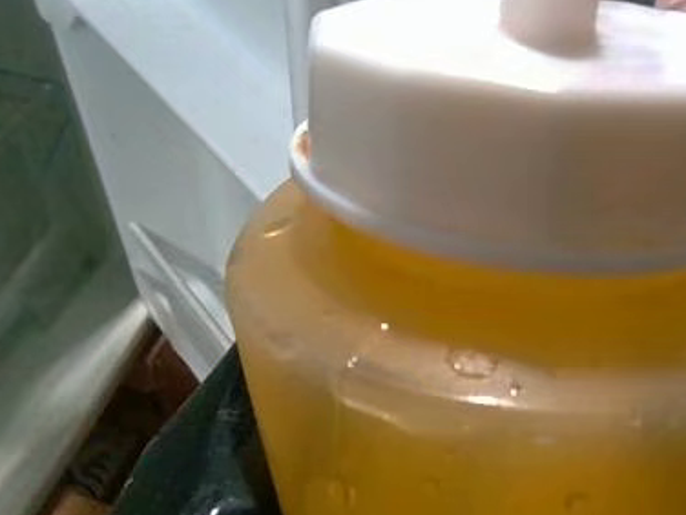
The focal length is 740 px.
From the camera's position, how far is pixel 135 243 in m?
0.71

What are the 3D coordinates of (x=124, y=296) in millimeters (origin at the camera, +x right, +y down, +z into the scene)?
(-238, 43, 858)

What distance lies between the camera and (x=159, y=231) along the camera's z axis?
65.8 centimetres

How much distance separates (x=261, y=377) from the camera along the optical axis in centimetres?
6.2

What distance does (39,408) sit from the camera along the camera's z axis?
2.520ft

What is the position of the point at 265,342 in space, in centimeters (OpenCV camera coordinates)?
(-0.6, 0.7, 6.1)

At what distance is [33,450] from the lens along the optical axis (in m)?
0.74

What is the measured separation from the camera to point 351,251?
0.203 feet

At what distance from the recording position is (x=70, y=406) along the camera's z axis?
770mm

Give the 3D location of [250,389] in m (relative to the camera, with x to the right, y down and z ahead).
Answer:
(-0.008, 0.011, 0.064)

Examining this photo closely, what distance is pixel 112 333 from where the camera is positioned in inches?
32.53

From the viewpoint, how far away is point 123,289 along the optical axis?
2.841 feet
